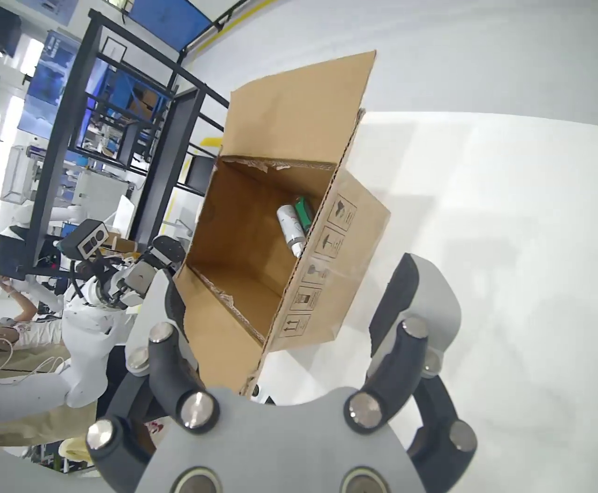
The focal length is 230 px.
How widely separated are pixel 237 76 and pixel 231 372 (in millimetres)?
2745

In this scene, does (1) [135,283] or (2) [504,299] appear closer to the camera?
(2) [504,299]

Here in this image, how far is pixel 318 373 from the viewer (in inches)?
15.60

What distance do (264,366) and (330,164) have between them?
1.432 ft

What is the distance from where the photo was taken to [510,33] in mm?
773

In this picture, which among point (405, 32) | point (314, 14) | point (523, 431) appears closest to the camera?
point (523, 431)

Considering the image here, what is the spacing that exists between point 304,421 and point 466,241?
0.322 m

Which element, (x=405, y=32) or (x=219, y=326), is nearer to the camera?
(x=219, y=326)

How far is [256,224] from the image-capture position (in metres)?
0.552

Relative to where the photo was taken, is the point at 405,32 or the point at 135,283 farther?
the point at 405,32

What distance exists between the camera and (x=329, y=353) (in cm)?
39.0

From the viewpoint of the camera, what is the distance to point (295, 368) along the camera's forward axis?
17.01 inches

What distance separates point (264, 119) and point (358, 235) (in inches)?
9.19

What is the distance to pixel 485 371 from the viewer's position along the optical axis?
9.80 inches

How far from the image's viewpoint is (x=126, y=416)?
6.4cm

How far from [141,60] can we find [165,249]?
13.298 feet

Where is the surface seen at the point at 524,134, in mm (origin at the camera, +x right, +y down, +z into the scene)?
(287, -138, 254)

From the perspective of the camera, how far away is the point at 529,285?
0.236m

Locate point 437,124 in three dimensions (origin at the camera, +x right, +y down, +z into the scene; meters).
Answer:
(0.219, -0.183, 0.329)

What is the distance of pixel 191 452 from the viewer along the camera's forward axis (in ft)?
0.166

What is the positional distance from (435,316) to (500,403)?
0.288m

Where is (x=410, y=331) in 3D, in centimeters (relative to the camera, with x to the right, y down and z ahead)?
(3.7, 2.8, 7.0)

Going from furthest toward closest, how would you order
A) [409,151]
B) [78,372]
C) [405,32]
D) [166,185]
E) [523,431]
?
[405,32], [166,185], [78,372], [409,151], [523,431]
